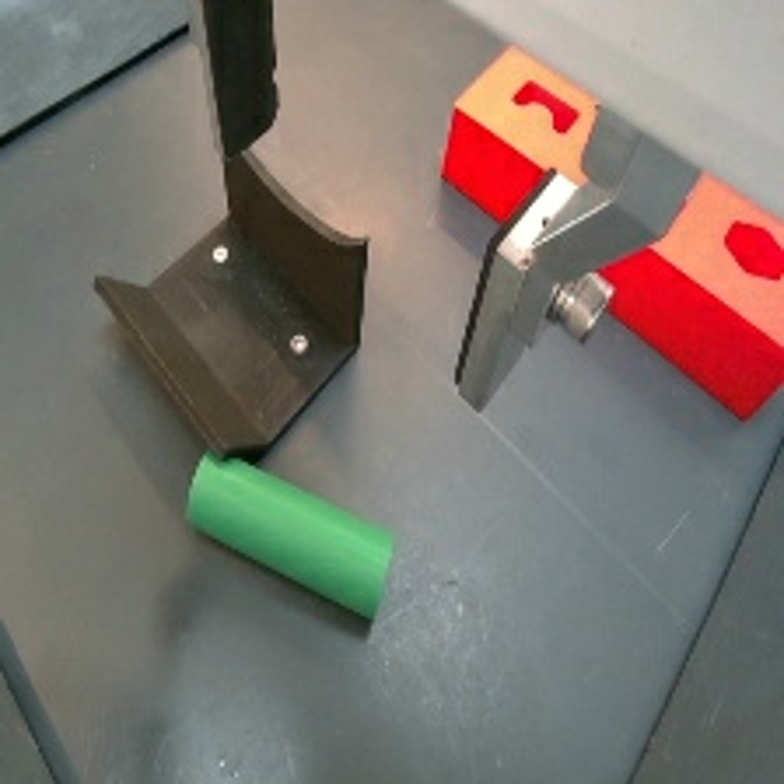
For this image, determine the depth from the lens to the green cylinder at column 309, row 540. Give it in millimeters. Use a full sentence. The green cylinder at column 309, row 540 is at a depth of 257 millimeters.
